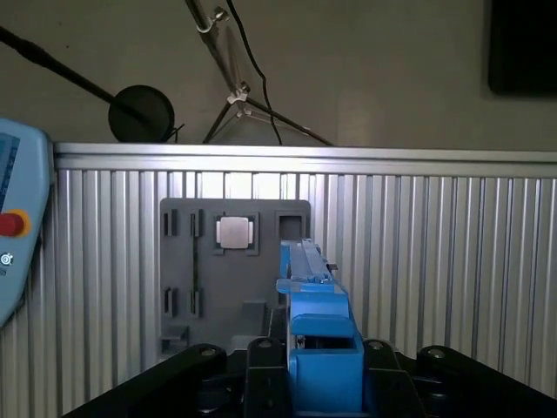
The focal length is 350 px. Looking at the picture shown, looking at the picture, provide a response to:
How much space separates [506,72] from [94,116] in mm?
1507

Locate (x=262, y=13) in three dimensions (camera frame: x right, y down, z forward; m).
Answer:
(-0.058, -0.738, 1.260)

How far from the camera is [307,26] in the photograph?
4.151 ft

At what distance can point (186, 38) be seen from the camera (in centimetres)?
125.8

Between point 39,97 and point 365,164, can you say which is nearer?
point 365,164

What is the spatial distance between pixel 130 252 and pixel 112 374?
176mm

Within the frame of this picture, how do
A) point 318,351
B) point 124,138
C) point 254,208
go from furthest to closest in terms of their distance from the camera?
point 124,138 → point 254,208 → point 318,351

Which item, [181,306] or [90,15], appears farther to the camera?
[90,15]

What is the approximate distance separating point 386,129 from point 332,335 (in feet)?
4.198

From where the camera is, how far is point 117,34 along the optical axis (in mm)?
1253

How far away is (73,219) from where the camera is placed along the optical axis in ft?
1.559

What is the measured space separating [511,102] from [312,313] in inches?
59.56

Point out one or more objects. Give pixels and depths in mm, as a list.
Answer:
- grey fixture plate (260, 286): 473 mm
- small square chip (235, 233): 460 mm

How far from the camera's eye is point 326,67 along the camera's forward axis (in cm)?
127.0

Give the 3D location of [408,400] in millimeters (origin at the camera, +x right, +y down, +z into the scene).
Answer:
(31, 45, 82)

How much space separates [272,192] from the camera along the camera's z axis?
0.478 m

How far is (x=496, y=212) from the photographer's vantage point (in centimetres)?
48.4

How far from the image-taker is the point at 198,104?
126.4 cm
